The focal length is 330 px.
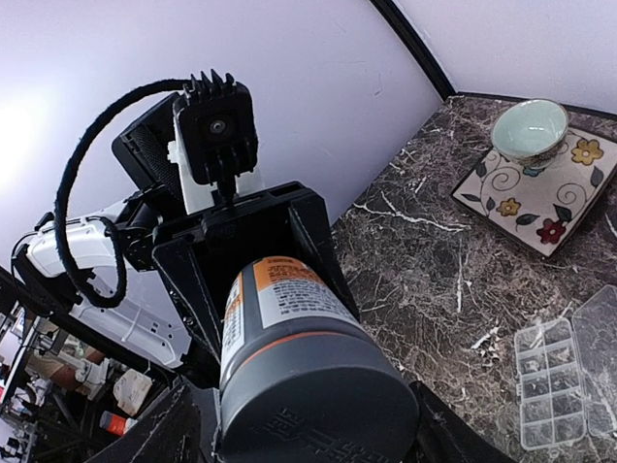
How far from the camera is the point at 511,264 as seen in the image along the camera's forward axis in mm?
365

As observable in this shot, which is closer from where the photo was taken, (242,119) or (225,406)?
(225,406)

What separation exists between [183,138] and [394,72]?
0.671 metres

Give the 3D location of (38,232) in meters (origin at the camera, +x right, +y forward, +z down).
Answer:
(-0.350, 0.332, 0.001)

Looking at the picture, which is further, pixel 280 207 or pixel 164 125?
pixel 164 125

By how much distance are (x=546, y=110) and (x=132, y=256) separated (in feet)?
1.800

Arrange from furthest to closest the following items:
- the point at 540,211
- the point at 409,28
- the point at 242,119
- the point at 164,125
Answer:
the point at 409,28
the point at 540,211
the point at 164,125
the point at 242,119

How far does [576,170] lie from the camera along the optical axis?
1.127ft

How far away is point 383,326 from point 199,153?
383 millimetres

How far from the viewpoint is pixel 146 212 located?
0.268m

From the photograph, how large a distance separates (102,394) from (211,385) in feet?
3.206

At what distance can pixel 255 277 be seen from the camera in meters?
0.135

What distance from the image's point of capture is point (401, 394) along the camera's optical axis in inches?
2.78

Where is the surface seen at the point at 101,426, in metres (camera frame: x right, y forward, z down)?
(-0.543, 0.653, 0.516)

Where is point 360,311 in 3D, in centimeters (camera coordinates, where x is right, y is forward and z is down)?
(8.1, 50.3, 12.3)

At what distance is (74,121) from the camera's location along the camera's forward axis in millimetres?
500

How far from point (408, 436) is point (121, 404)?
1028 millimetres

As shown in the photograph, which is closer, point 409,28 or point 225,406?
point 225,406

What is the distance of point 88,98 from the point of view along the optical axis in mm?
496

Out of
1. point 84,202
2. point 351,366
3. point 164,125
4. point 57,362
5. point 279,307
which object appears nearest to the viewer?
point 351,366

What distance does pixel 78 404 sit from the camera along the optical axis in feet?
9.044

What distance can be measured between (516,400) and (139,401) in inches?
36.92

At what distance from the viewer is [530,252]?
1.159ft
